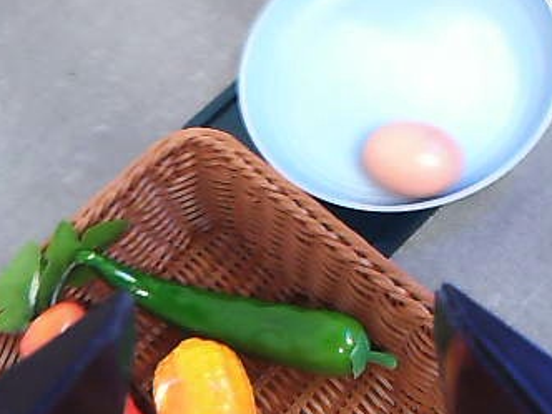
**What does the egg measure across?**
approx. 5.9 cm

